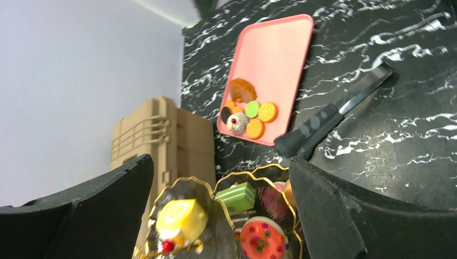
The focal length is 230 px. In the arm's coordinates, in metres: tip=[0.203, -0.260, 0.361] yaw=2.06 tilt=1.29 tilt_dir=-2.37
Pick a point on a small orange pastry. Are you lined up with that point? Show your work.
Small orange pastry: pixel (267, 115)
Spot straight below the gripper: (362, 187)
Gap right in the image ≈ -0.169 m
Gap up in the image ≈ 0.167 m
Image right, in the arm's axes = (cos(yaw), sin(yaw)) = (cos(2.06), sin(2.06)) = (-0.470, 0.883)
Image up, in the arm's axes = (-sin(yaw), cos(yaw)) = (-0.883, -0.470)
Move = gap right × image right + gap up × image up = -0.169 × (-0.470, 0.883) + 0.167 × (-0.883, -0.470) = (-0.068, -0.228) m
Goal = tip + move = (0.203, -0.260) + (-0.068, -0.228) = (0.135, -0.488) m
Distance to move = √((-0.068)² + (-0.228)²) = 0.238 m
Lined up (within 0.02 m)? 0.238 ≥ 0.02, so no
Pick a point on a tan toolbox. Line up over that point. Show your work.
Tan toolbox: pixel (164, 132)
Spot straight below the gripper: (362, 187)
Gap right in the image ≈ -0.328 m
Gap up in the image ≈ 0.121 m
Image right, in the arm's axes = (cos(yaw), sin(yaw)) = (cos(2.06), sin(2.06)) = (-0.470, 0.883)
Image up, in the arm's axes = (-sin(yaw), cos(yaw)) = (-0.883, -0.470)
Move = gap right × image right + gap up × image up = -0.328 × (-0.470, 0.883) + 0.121 × (-0.883, -0.470) = (0.047, -0.346) m
Goal = tip + move = (0.203, -0.260) + (0.047, -0.346) = (0.250, -0.606) m
Distance to move = √(0.047² + (-0.346)²) = 0.349 m
Lined up before the move (within 0.02 m)? 0.349 ≥ 0.02, so no
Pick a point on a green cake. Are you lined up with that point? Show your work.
Green cake: pixel (237, 196)
Spot straight below the gripper: (362, 187)
Gap right in the image ≈ -0.139 m
Gap up in the image ≈ -0.017 m
Image right, in the arm's axes = (cos(yaw), sin(yaw)) = (cos(2.06), sin(2.06)) = (-0.470, 0.883)
Image up, in the arm's axes = (-sin(yaw), cos(yaw)) = (-0.883, -0.470)
Move = gap right × image right + gap up × image up = -0.139 × (-0.470, 0.883) + (-0.017) × (-0.883, -0.470) = (0.080, -0.115) m
Goal = tip + move = (0.203, -0.260) + (0.080, -0.115) = (0.283, -0.375) m
Distance to move = √(0.080² + (-0.115)²) = 0.140 m
Lined up (within 0.02 m)? 0.140 ≥ 0.02, so no
